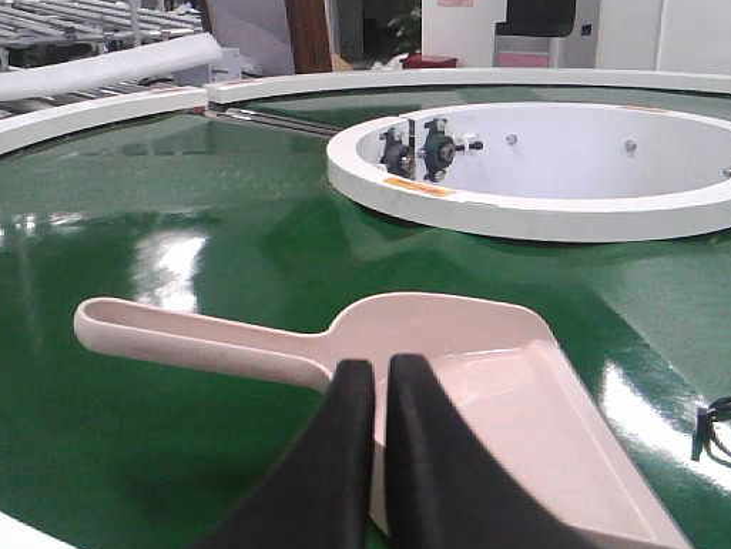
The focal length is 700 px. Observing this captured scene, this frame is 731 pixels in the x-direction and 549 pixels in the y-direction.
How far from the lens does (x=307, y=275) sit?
2.057 feet

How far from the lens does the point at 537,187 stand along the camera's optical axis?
1.21 m

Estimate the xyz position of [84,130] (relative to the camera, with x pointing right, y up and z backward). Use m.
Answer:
(-0.476, 0.245, -1.197)

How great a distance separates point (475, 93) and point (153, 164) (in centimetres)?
85.9

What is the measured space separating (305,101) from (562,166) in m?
0.57

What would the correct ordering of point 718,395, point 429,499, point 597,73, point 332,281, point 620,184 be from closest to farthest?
point 429,499 → point 718,395 → point 332,281 → point 620,184 → point 597,73

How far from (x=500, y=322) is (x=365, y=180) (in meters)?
0.34

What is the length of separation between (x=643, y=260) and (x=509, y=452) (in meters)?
0.33

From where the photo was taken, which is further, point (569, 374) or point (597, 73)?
point (597, 73)

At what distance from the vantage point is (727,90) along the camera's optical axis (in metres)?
1.50

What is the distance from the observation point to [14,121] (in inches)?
42.47

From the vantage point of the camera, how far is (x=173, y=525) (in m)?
0.35

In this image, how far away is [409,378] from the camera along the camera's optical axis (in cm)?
10.8

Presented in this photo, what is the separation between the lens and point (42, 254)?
2.209 ft

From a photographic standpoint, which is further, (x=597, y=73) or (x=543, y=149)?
(x=597, y=73)

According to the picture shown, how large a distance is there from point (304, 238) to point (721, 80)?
1.24m

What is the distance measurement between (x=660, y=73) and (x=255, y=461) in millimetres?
1536

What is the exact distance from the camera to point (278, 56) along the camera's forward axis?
6.740ft

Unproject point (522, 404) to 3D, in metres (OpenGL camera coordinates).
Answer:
(0.095, -0.079, -0.432)

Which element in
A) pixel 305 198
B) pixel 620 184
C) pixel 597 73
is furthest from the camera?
pixel 597 73

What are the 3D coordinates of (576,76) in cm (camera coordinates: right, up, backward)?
(50.9, 47.9, -166.9)

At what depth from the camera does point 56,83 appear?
1.66 meters
